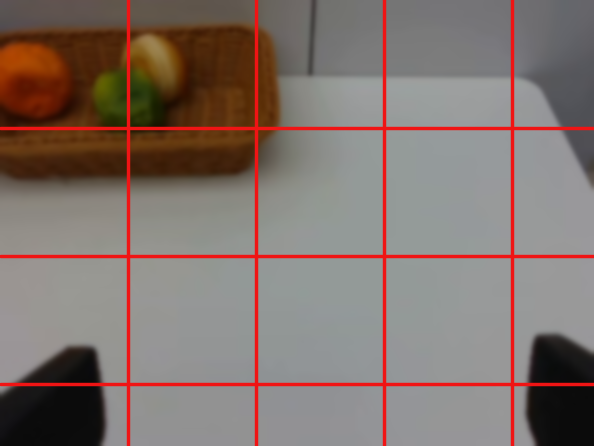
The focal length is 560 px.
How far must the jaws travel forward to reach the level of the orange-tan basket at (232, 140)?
roughly 38.1 cm
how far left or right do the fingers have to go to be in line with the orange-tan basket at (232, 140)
left 5.8 cm
